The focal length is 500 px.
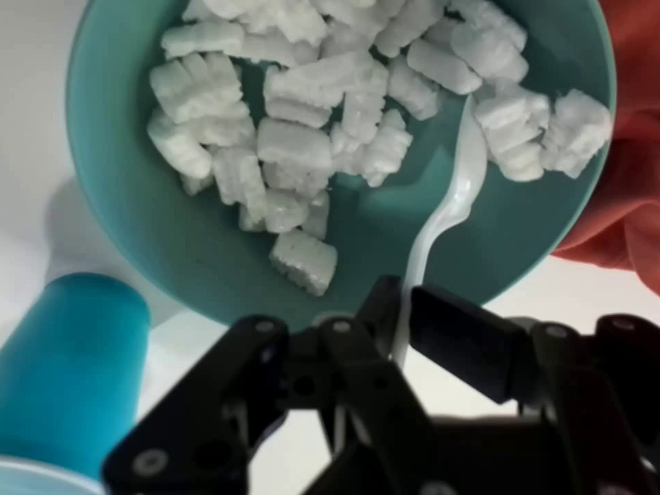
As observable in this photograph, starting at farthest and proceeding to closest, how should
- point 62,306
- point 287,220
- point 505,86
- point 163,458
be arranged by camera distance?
point 62,306 > point 287,220 > point 505,86 > point 163,458

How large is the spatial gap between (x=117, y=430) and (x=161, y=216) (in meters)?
0.101

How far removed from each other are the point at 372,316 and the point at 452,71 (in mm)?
99

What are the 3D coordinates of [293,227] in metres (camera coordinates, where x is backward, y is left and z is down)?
(-0.234, 0.017, -0.009)

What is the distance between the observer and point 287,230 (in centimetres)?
23.4

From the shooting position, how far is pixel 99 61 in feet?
0.505

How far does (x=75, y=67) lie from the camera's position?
0.480 ft

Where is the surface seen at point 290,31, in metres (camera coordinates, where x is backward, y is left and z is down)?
(-0.180, 0.014, -0.077)

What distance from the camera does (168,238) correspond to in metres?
0.203

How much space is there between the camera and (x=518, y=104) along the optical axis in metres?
0.171

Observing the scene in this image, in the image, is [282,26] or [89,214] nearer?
[282,26]

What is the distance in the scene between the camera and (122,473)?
0.077m

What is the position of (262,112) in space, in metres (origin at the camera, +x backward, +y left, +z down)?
(-0.209, 0.028, -0.056)

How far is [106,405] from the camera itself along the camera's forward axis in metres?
0.222

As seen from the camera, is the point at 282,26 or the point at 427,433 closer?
the point at 427,433

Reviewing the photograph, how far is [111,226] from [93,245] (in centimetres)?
9.7

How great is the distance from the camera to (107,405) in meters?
0.222

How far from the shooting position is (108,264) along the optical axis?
0.888 feet

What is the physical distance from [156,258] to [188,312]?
11.0cm

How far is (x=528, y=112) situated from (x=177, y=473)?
15.5cm

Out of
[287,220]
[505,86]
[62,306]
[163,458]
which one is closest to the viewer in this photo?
[163,458]

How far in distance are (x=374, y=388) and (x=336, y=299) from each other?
139 millimetres

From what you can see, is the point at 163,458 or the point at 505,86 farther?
the point at 505,86
